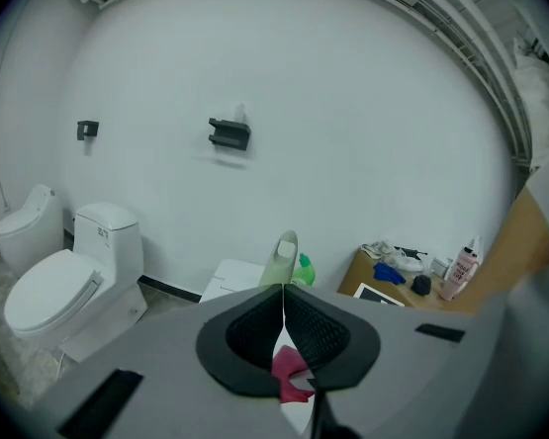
Prompt: Taking depth into account, what's the distance between pixel column 200, row 114 and pixel column 248, row 157, in centimetres?
Response: 30.7 cm

Prompt: Please tell me the depth of pixel column 163, row 170 as seen from the camera. I need it in centimetres.
Response: 62.5 cm

Prompt: How far from the camera would you say pixel column 405, row 150 is, in centimetres?
Response: 57.6 cm

Prompt: What is the direct line distance between pixel column 368, row 113 and pixel column 163, row 170, in centimetres?
Response: 102.6 cm

Prompt: Camera-to-pixel column 248, row 157 range, in centimetres?
Response: 61.2 cm

Prompt: Give me the depth of pixel column 368, row 113. I need it in centimetres.
Response: 52.9 cm

Prompt: Please report the distance between the lens and pixel column 200, row 114. I need it in centimetres.
Response: 54.5 cm

Prompt: What's the camera's distance to pixel column 283, row 132, in centimetres?
Response: 57.6 cm

